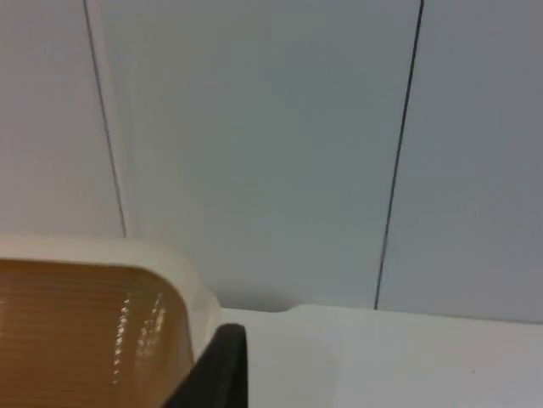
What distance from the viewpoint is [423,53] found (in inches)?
23.28

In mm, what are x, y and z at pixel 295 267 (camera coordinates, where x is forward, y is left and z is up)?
(798, -39, -75)

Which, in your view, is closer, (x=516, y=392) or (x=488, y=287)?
(x=516, y=392)

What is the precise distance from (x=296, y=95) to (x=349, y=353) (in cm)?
36.4

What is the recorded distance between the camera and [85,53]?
0.652 metres

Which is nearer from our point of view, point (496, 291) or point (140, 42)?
point (140, 42)

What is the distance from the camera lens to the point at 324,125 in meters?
0.659

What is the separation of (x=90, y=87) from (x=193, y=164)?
0.535 feet

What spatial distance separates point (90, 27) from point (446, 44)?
0.419 metres

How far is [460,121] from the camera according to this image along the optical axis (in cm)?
63.1

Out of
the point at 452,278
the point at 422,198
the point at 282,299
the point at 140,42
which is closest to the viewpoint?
the point at 140,42

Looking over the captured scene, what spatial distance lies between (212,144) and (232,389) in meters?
0.630

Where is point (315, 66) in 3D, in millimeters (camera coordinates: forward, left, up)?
(618, -53, 181)

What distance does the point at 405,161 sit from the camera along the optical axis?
672 millimetres

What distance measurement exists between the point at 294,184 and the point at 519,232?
0.311m

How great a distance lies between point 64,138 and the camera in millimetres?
727

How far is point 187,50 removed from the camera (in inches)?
24.78

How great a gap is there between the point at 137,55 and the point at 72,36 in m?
0.082

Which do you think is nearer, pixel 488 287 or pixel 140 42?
pixel 140 42

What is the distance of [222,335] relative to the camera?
107mm

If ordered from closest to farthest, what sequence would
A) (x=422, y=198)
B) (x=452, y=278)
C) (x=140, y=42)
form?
(x=140, y=42) → (x=422, y=198) → (x=452, y=278)

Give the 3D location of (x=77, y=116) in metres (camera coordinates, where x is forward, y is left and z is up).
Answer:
(0.704, 0.261, 0.138)

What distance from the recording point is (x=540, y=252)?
0.721 metres
